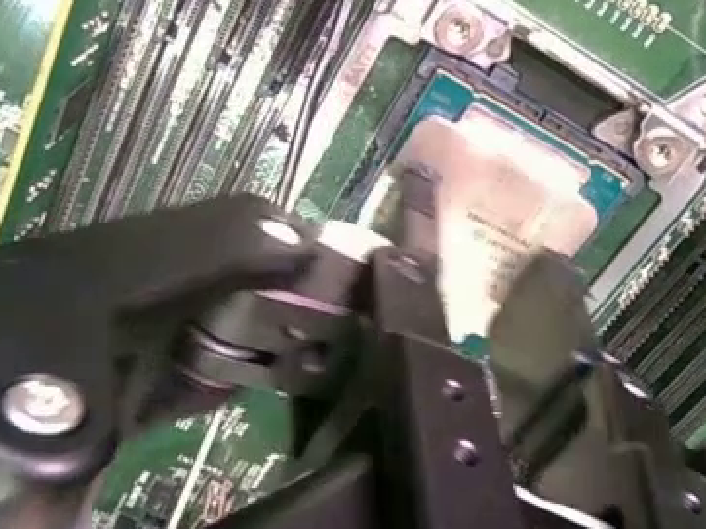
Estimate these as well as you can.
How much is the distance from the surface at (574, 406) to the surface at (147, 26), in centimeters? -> about 10.1 cm
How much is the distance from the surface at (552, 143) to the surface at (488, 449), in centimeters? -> about 8.6 cm
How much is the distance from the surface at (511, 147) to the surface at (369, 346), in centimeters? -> about 6.6 cm
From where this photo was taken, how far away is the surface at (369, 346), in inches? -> about 3.8 in
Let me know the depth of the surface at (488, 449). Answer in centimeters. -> about 8.0 cm
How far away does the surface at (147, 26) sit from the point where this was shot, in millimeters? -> about 146 mm
